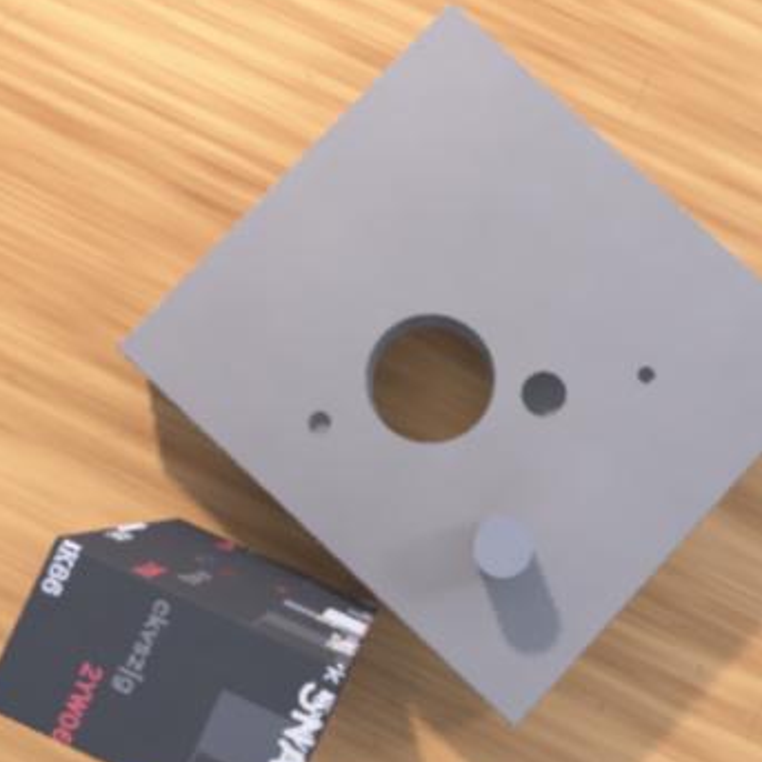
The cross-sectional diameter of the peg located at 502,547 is 0.019 m.
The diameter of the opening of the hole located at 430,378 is 0.043 m.
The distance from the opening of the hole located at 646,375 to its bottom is 0.004 m.
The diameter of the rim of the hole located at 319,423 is 0.008 m.
